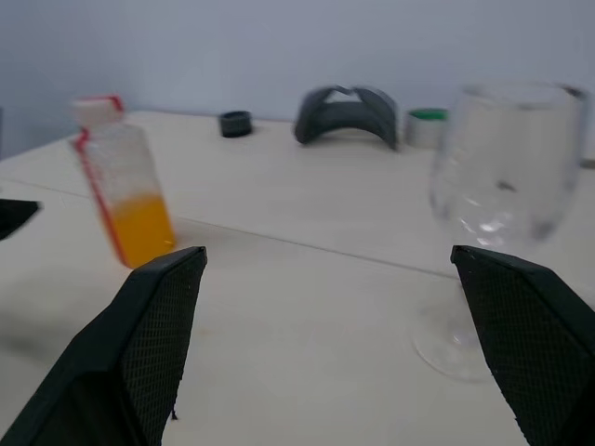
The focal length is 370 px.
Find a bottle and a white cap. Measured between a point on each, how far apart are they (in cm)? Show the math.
Bottle: at (110, 146), depth ≈ 30.4 cm
White cap: at (99, 111), depth ≈ 29.7 cm
Difference across the image ≈ 2.8 cm
Depth difference = 30.4 - 29.7 = 0.7 cm
Distance = sqrt(difference across the image^2 + depth difference^2) = sqrt(2.8^2 + 0.7^2) = 2.9 cm
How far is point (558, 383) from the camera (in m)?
0.06
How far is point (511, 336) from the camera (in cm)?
7.6
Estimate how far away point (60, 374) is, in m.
0.06
